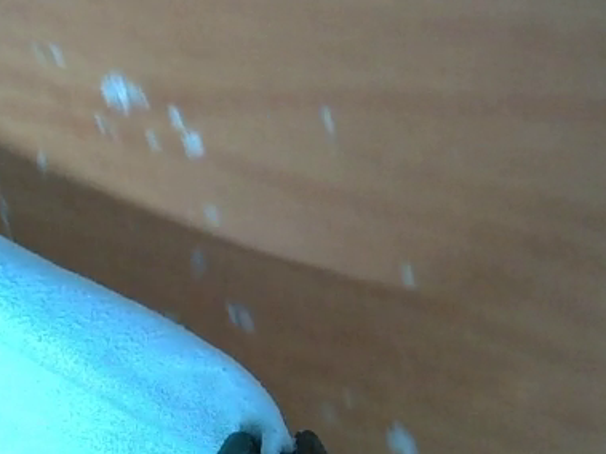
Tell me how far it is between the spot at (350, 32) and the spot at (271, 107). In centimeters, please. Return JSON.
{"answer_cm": 1.8}
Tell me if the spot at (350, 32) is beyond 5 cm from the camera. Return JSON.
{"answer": true}
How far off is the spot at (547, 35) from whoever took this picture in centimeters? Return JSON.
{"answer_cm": 9.6}
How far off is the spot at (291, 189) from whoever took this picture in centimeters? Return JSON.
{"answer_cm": 10.6}
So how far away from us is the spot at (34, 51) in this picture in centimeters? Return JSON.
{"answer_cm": 11.5}
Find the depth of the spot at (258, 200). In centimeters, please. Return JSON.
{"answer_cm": 10.8}
